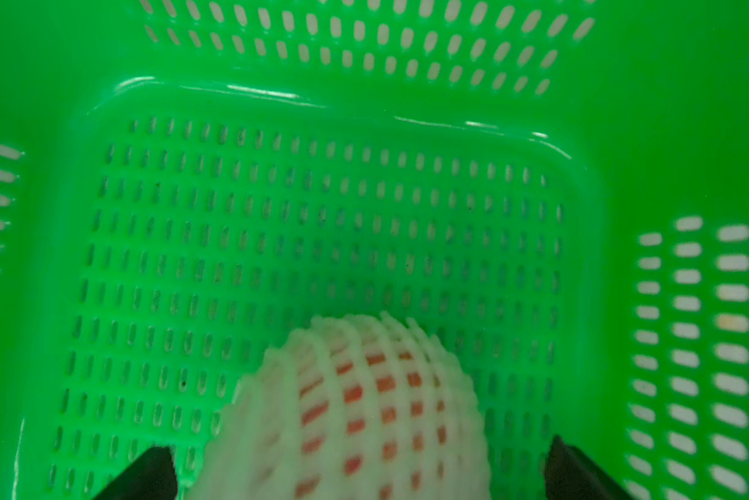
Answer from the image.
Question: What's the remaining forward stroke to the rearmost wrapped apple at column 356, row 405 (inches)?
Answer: Around 0.3 inches forward.

